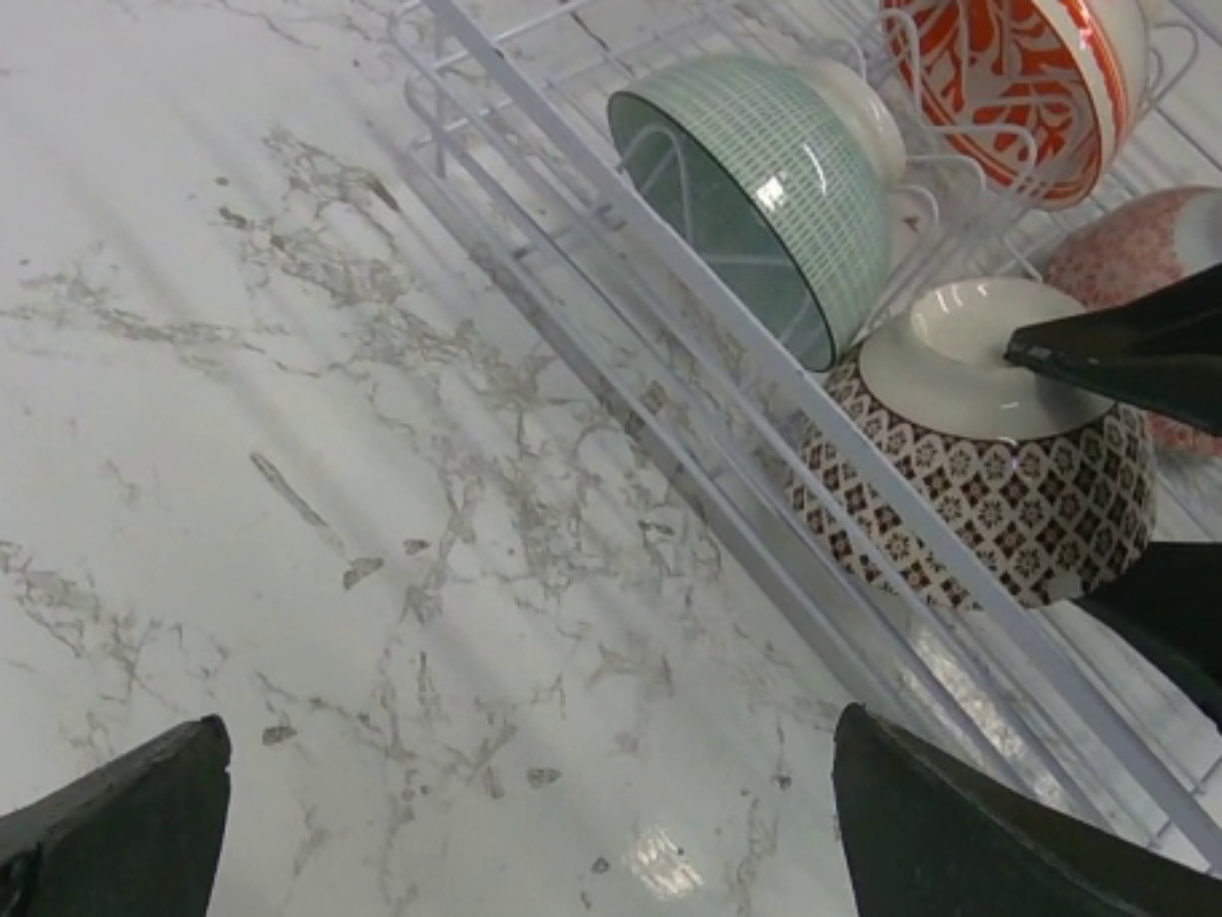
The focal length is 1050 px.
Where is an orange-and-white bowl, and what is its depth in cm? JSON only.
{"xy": [1022, 57], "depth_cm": 41.6}
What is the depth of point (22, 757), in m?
0.314
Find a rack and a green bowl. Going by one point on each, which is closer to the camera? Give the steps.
Rack: pixel (1003, 671), depth ~ 38.6 cm
Green bowl: pixel (767, 162), depth ~ 29.2 cm
Depths: 29.2 < 38.6
Closer to the camera: green bowl
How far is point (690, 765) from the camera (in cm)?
35.1
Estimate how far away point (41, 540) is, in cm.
33.9
